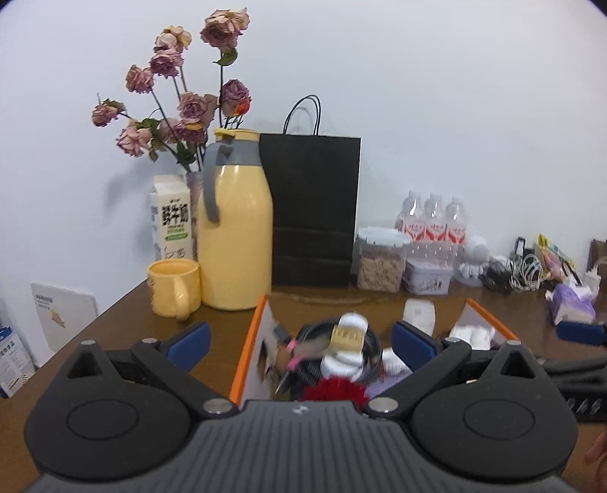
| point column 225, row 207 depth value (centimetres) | 43.2 |
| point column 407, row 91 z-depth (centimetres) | 60.0 |
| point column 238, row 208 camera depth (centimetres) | 44.1 |
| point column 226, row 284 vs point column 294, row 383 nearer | point column 294, row 383 |
